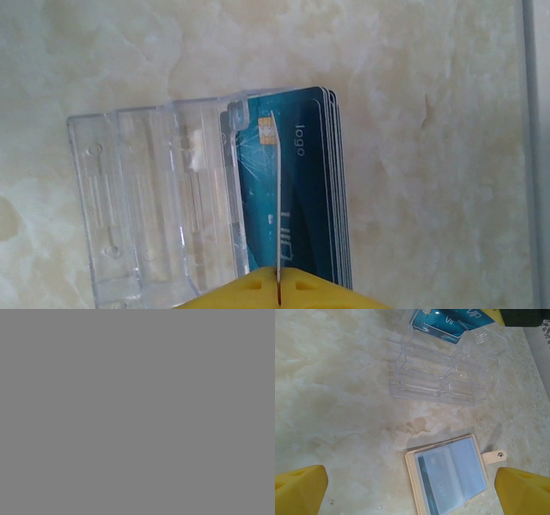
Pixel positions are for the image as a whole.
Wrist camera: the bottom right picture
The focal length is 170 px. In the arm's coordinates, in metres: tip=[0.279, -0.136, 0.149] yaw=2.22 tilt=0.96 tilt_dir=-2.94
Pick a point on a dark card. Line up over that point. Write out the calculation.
Dark card: pixel (432, 474)
Going straight down, the gripper lands at: (350, 477)
Gap right in the image ≈ 0.119 m
Gap up in the image ≈ 0.006 m
Image right, in the arm's axes = (cos(yaw), sin(yaw)) = (cos(2.22), sin(2.22)) = (-0.605, 0.797)
Image up, in the arm's axes = (-sin(yaw), cos(yaw)) = (-0.797, -0.605)
Move = gap right · image right + gap up · image up = 0.119 · (-0.605, 0.797) + 0.006 · (-0.797, -0.605) = (-0.077, 0.091) m
New position = tip + move = (0.279, -0.136) + (-0.077, 0.091) = (0.202, -0.045) m
Distance to move = √((-0.077)² + 0.091²) = 0.119 m
Lined up before moving (within 0.02 m)? 0.119 ≥ 0.02, so no
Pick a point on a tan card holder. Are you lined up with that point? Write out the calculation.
Tan card holder: pixel (446, 480)
Going straight down, the gripper lands at: (350, 477)
Gap right in the image ≈ 0.148 m
Gap up in the image ≈ -0.002 m
Image right, in the arm's axes = (cos(yaw), sin(yaw)) = (cos(2.22), sin(2.22)) = (-0.605, 0.797)
Image up, in the arm's axes = (-sin(yaw), cos(yaw)) = (-0.797, -0.605)
Move = gap right · image right + gap up · image up = 0.148 · (-0.605, 0.797) + (-0.002) · (-0.797, -0.605) = (-0.088, 0.119) m
New position = tip + move = (0.279, -0.136) + (-0.088, 0.119) = (0.191, -0.017) m
Distance to move = √((-0.088)² + 0.119²) = 0.148 m
Lined up (within 0.02 m)? 0.148 ≥ 0.02, so no
